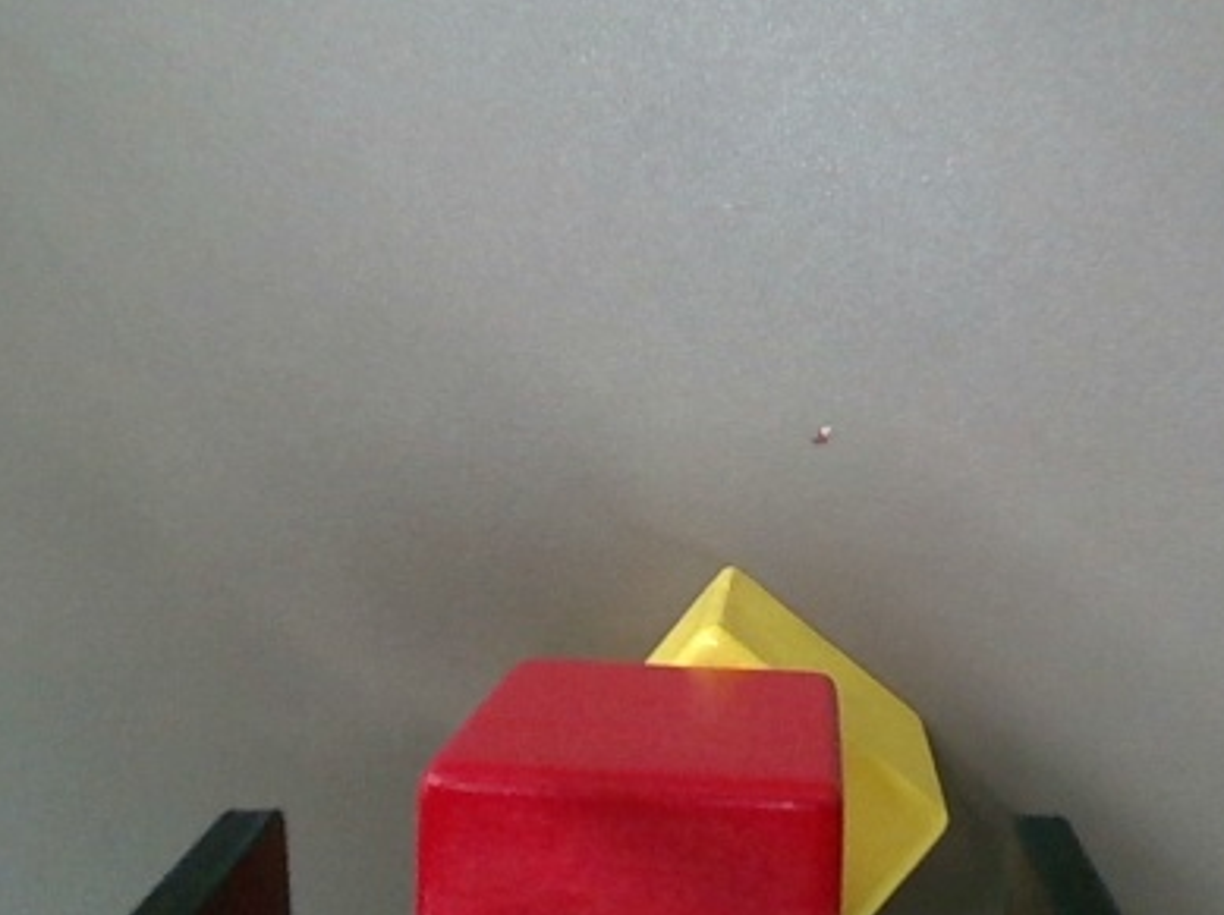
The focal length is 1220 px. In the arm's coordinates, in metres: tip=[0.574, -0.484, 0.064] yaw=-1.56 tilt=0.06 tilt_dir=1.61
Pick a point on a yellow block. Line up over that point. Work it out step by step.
Yellow block: at (888, 793)
Where the gripper would land: (650, 842)
Gap right in the picture ≈ 0.034 m
Gap up in the picture ≈ -0.005 m, after correcting for the viewing angle (in raw pixels, the point is above the landing spot)
Picture right, in the arm's axes = (cos(yaw), sin(yaw)) = (cos(-1.56), sin(-1.56)) = (0.011, -1.000)
Picture up, in the arm's axes = (-sin(yaw), cos(yaw)) = (1.000, 0.011)
Move = gap right × picture right + gap up × picture up = 0.034 × (0.011, -1.000) + (-0.005) × (1.000, 0.011) = (-0.005, -0.034) m
Goal = tip + move = (0.574, -0.484) + (-0.005, -0.034) = (0.569, -0.518) m
Length of the move = √((-0.005)² + (-0.034)²) = 0.034 m
Lined up already (within 0.02 m)? 0.034 ≥ 0.02, so no
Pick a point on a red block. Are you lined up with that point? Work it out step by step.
Red block: at (630, 891)
Where the gripper would land: (650, 842)
Gap right in the picture ≈ 0.001 m
Gap up in the picture ≈ 0.007 m, after correcting for the viewing angle (in raw pixels, the point is below the landing spot)
Picture right, in the arm's axes = (cos(yaw), sin(yaw)) = (cos(-1.56), sin(-1.56)) = (0.011, -1.000)
Picture up, in the arm's axes = (-sin(yaw), cos(yaw)) = (1.000, 0.011)
Move = gap right × picture right + gap up × picture up = 0.001 × (0.011, -1.000) + 0.007 × (1.000, 0.011) = (0.007, -0.001) m
Goal = tip + move = (0.574, -0.484) + (0.007, -0.001) = (0.581, -0.485) m
Length of the move = √(0.007² + (-0.001)²) = 0.007 m
Lined up (within 0.02 m)? 0.007 < 0.02, so yes
